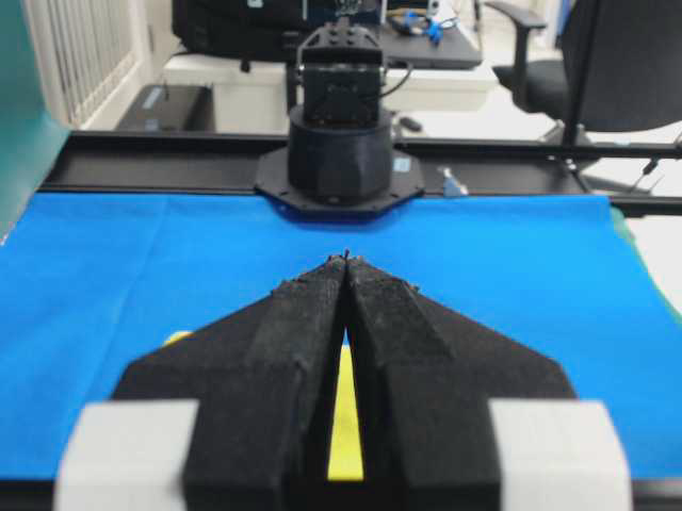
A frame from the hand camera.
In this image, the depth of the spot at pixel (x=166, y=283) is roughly 66.9 cm.
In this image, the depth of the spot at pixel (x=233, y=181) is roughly 85.9 cm.
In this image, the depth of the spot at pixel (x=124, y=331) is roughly 60.7 cm.
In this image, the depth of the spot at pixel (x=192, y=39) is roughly 176.1 cm.
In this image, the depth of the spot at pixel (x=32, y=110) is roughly 86.0 cm.
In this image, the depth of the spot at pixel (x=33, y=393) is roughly 53.9 cm.
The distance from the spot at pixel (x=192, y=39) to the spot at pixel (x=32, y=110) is 97.4 cm.
